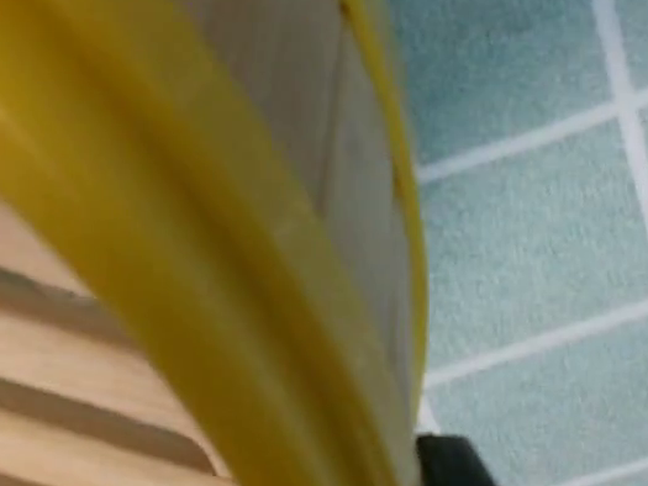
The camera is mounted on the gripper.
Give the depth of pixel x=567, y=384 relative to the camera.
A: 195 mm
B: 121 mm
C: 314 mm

A: 195 mm

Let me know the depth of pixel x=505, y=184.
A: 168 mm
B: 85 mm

A: 168 mm

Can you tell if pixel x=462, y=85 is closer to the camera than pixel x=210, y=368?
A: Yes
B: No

B: No

